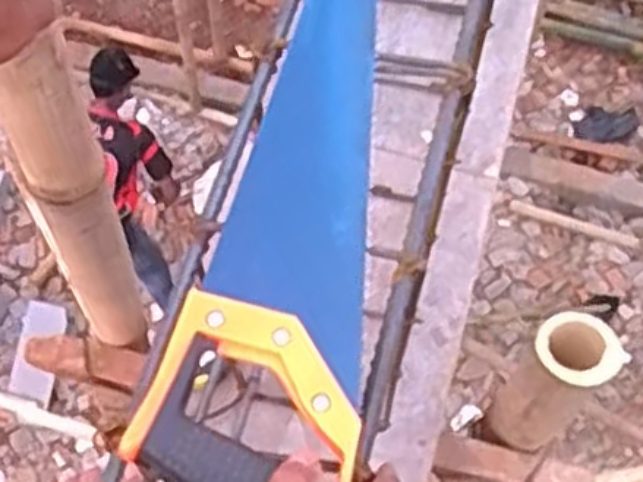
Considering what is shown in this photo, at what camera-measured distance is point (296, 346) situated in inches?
22.08

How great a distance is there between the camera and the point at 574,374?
927 mm

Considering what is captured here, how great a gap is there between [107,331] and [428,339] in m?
0.347

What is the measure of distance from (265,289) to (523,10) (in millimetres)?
837

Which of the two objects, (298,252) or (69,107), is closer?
(298,252)

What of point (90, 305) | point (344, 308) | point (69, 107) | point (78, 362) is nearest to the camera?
point (344, 308)

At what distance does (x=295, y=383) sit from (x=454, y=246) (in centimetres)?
63.4

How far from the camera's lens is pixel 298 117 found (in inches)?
25.05

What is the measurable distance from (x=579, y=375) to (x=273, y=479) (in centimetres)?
49.8

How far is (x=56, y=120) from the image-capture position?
68.3cm

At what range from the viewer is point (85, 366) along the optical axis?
1.153m

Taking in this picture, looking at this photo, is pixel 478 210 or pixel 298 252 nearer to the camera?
pixel 298 252

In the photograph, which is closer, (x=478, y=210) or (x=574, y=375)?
(x=574, y=375)

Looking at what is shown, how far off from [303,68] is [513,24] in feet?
2.377

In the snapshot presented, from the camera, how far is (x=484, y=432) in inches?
46.37

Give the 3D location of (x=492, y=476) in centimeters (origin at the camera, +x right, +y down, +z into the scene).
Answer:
(18.9, 26.0, 113.5)

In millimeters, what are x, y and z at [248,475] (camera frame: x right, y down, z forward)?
(-37, 119, 518)

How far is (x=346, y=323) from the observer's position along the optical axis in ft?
1.917

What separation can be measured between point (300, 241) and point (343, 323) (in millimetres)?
57

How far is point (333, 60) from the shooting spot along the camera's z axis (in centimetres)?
65.8

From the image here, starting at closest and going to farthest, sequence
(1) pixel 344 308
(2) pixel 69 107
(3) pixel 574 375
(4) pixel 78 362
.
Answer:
(1) pixel 344 308
(2) pixel 69 107
(3) pixel 574 375
(4) pixel 78 362

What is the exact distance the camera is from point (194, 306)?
1.863ft

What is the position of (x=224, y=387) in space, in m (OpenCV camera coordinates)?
(-0.101, 0.153, 1.062)
